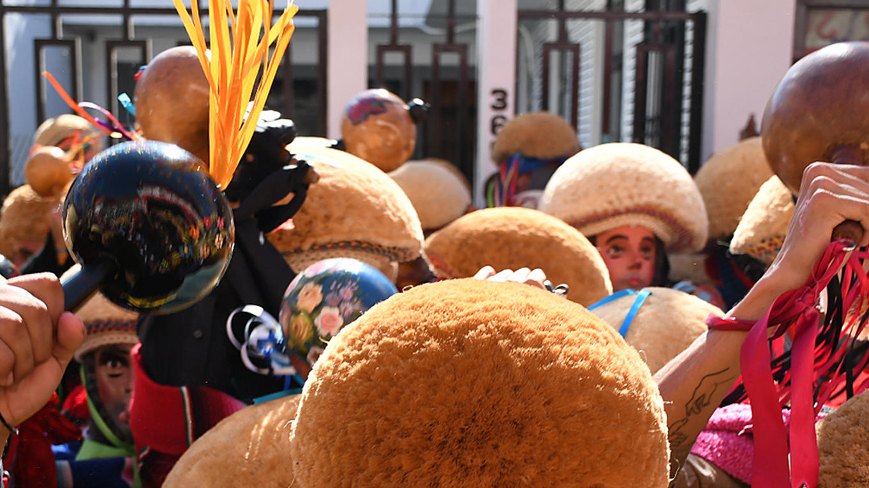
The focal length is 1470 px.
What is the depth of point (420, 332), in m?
1.299
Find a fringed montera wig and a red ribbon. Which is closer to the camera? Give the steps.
Fringed montera wig: pixel (479, 416), depth ≈ 126.4 cm
Red ribbon: pixel (810, 366), depth ≈ 148.1 cm
Compare the depths: 126.4 < 148.1
Closer to the camera: fringed montera wig
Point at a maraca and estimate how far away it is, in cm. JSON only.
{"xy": [138, 235], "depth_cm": 113.3}
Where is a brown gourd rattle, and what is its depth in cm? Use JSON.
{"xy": [843, 278], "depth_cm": 153.6}
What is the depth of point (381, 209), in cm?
211.1
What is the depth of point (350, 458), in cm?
129.1
